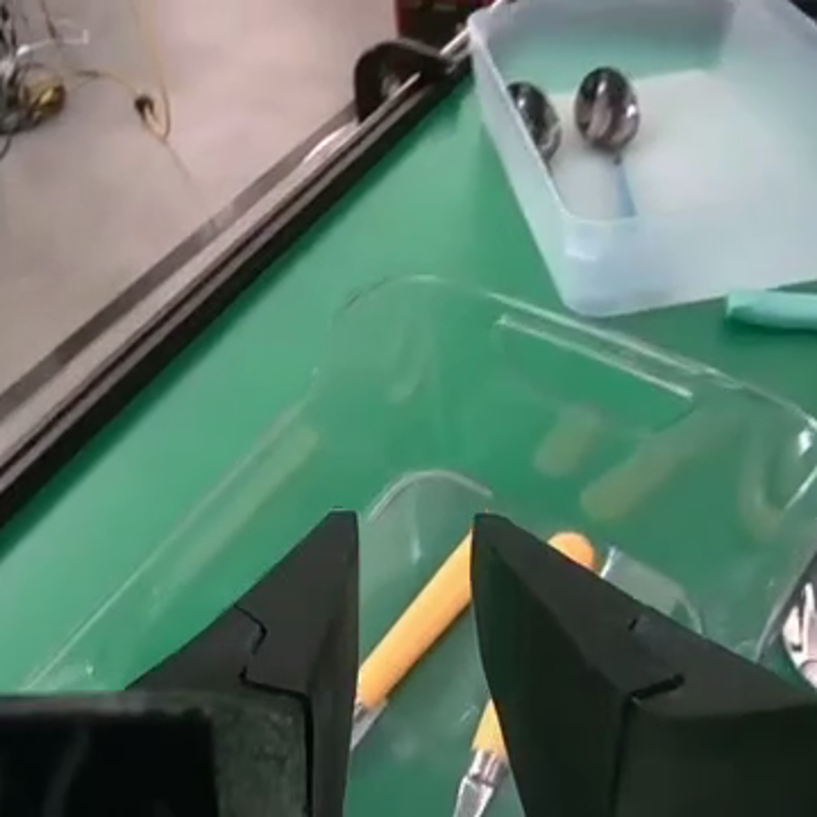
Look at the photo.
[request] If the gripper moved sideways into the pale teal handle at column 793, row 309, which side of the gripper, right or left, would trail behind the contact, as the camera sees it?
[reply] left
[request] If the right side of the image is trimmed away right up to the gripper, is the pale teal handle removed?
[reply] yes
